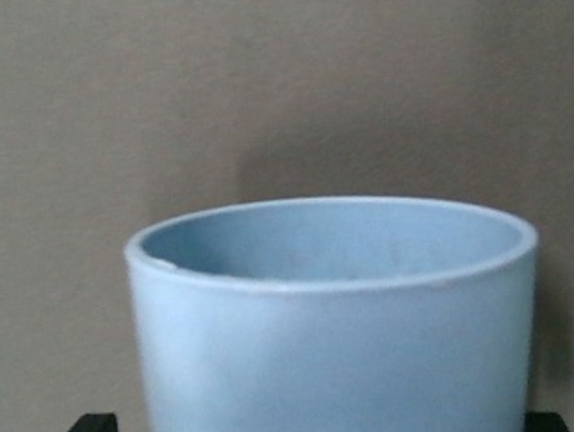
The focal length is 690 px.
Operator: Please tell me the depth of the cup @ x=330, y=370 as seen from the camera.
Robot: 115 mm.
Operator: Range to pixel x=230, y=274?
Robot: 173 mm.
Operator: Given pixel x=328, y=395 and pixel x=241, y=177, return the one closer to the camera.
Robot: Pixel x=328, y=395.
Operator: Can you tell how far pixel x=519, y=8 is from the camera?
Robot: 169 mm.
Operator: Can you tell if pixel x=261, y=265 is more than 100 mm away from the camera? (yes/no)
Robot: Yes.
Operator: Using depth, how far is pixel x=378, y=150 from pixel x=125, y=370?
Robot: 90 mm.
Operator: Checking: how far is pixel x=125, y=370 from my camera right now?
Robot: 193 mm.
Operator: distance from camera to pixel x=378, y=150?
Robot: 177 mm.
